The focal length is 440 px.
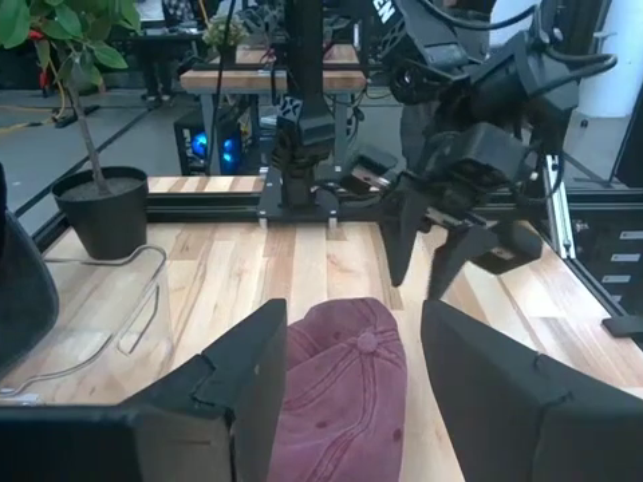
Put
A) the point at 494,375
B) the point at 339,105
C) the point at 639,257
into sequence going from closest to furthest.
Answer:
the point at 494,375
the point at 639,257
the point at 339,105

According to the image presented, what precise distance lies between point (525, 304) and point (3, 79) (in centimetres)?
551.3

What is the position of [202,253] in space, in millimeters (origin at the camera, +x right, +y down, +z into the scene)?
(-165, 18, 604)

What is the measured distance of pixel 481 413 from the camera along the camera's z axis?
0.249 feet

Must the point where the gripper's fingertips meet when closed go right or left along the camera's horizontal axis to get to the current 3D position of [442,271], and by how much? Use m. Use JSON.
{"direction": "right", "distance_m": 0.092}

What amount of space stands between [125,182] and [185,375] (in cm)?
61.2

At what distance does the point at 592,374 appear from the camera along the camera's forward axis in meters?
0.41

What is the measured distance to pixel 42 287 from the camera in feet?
1.39

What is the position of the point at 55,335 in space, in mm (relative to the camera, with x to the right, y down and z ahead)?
(-287, 102, 461)

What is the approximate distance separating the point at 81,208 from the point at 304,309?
30.7 cm

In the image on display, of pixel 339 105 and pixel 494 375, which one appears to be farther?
pixel 339 105

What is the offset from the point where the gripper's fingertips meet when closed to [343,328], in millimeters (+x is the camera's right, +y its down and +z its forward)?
(10, 55, 260)

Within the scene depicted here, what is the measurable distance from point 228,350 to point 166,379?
0.01 meters

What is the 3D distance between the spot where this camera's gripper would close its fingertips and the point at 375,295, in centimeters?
41.8

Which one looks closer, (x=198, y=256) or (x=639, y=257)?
(x=198, y=256)

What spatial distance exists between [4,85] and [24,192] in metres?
2.65

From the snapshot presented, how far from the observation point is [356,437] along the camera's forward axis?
290 mm

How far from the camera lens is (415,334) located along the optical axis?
463mm

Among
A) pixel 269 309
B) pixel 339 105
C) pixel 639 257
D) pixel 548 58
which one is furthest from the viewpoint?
pixel 339 105

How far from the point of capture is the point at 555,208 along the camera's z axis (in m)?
0.61

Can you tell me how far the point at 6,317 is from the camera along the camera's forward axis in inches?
15.84

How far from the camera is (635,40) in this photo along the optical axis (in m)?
3.27

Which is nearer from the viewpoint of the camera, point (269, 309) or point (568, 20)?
point (269, 309)

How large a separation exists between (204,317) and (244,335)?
1.404 ft

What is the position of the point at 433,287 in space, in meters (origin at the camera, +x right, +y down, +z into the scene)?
(0.093, 0.038, 0.361)

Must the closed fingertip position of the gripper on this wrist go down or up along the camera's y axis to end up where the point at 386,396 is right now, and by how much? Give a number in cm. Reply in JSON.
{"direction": "down", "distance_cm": 9.0}

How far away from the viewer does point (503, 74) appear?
0.35 m
